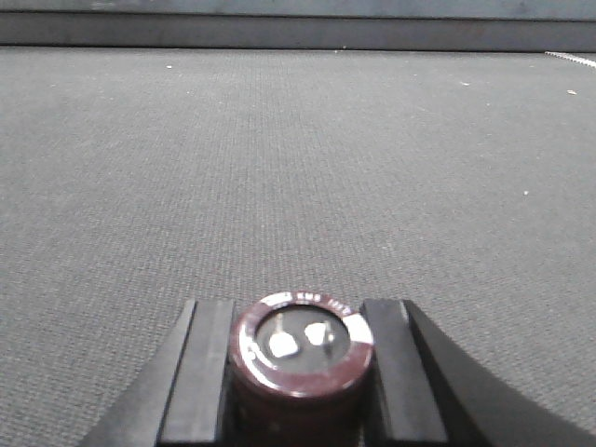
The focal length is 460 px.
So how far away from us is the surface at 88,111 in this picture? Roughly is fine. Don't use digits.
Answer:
Three hundred seventy-six millimetres.
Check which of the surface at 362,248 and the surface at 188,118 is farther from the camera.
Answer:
The surface at 188,118.
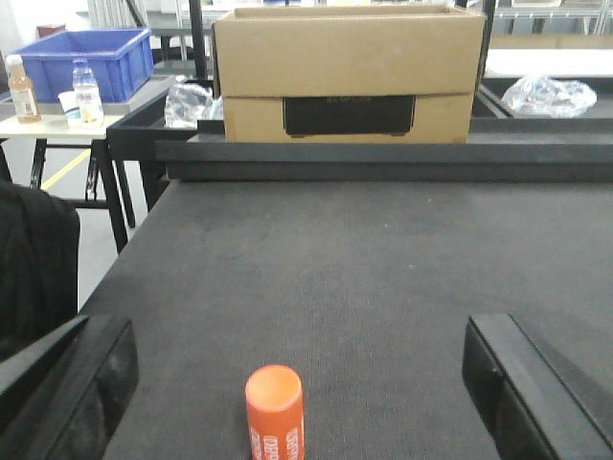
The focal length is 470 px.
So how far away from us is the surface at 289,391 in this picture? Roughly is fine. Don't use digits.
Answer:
Three hundred fifty-eight millimetres.
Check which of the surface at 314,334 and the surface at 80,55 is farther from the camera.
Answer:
The surface at 80,55.
